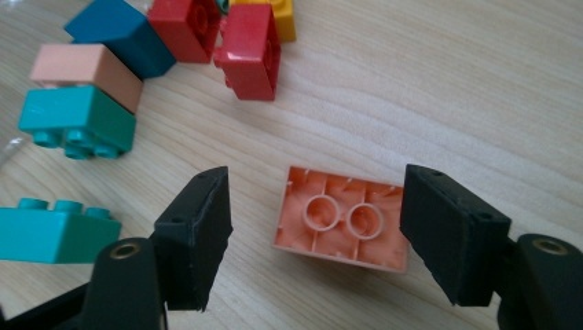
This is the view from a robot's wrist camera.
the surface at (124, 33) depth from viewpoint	13.5 cm
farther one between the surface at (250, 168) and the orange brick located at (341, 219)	The surface at (250, 168)
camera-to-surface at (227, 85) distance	14.7 cm
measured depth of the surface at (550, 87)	13.8 cm
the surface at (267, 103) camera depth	15.1 cm
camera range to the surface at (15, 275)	13.8 cm
